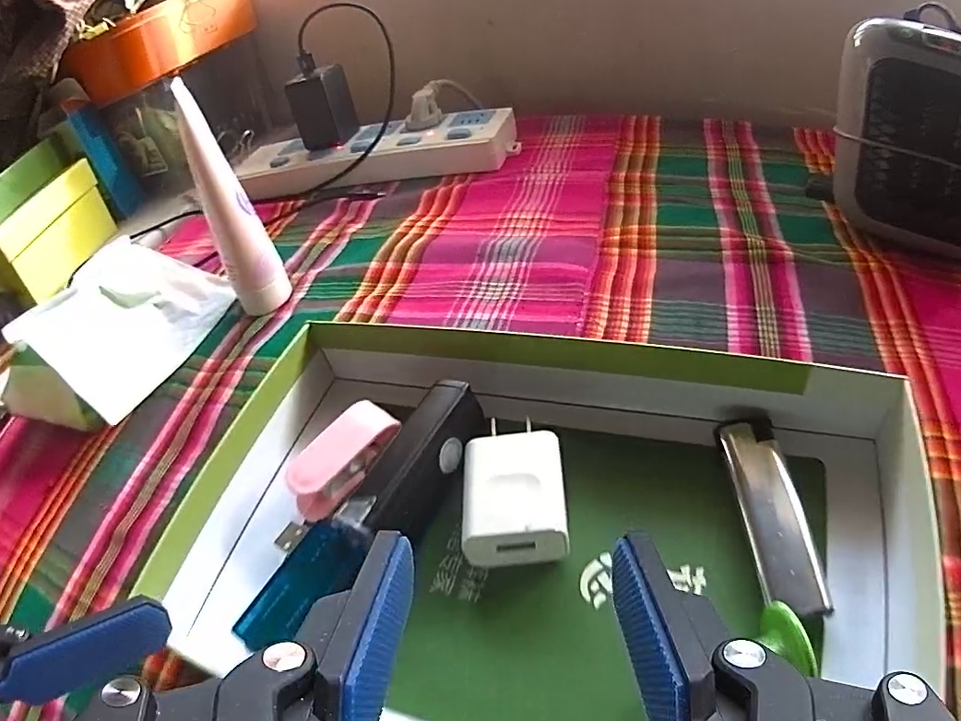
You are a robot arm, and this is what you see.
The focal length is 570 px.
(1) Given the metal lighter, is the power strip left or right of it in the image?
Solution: left
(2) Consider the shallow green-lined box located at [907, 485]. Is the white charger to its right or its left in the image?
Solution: left
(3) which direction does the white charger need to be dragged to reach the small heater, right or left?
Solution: right
